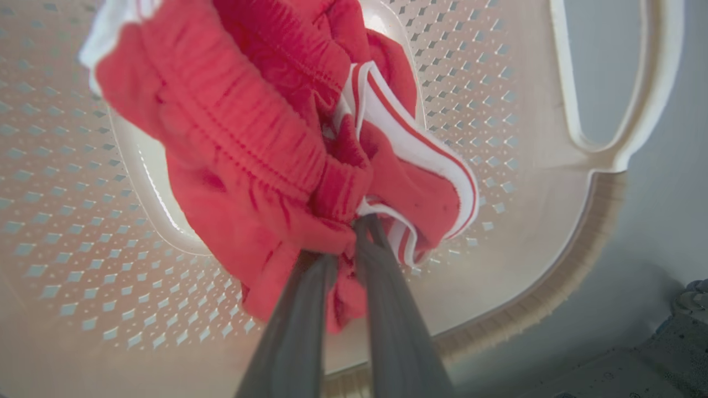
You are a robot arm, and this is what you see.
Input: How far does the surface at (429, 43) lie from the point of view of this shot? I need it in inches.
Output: 8.5 inches
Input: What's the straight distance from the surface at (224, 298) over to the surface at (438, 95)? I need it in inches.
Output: 8.9 inches
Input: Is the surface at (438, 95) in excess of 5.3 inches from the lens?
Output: yes
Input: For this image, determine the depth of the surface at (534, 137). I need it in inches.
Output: 6.0 inches
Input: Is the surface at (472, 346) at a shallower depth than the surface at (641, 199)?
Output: yes
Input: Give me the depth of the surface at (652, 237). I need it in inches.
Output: 11.9 inches
